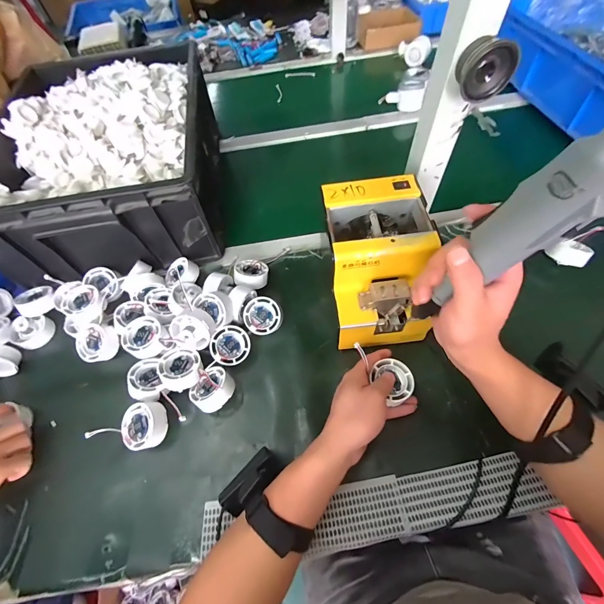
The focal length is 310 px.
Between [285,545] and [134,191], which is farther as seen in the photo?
[134,191]

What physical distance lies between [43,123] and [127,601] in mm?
1035

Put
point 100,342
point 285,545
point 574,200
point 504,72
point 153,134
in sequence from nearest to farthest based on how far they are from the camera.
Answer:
point 574,200, point 285,545, point 504,72, point 100,342, point 153,134

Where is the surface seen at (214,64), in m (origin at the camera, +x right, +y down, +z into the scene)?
(-0.263, -0.711, 0.930)

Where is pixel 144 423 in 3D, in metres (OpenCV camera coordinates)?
(-0.194, 0.150, 0.382)

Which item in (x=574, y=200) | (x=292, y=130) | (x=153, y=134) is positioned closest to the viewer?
(x=574, y=200)

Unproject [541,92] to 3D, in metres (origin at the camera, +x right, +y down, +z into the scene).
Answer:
(0.531, -0.465, 0.686)

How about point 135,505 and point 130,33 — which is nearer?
point 135,505

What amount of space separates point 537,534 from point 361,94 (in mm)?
1175

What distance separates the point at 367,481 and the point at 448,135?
1.432ft

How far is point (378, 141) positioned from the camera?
0.95 metres

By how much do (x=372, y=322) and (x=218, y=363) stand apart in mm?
215

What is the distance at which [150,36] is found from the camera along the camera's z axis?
3.625ft

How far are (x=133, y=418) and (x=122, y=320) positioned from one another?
150 mm

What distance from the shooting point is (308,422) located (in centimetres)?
40.1

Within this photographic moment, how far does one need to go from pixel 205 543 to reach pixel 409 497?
23.2 centimetres

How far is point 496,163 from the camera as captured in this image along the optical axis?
0.82 m

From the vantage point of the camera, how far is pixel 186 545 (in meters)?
0.34

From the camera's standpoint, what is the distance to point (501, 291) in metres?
0.26

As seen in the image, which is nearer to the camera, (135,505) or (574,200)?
(574,200)

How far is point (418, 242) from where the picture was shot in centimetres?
35.5

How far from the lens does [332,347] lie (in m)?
0.45

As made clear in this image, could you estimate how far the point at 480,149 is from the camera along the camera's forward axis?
827 mm
